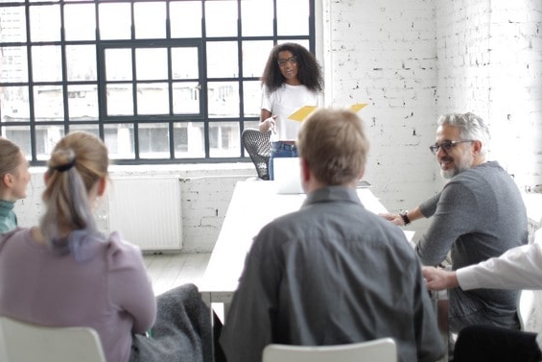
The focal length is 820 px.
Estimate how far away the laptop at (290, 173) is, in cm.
440.2
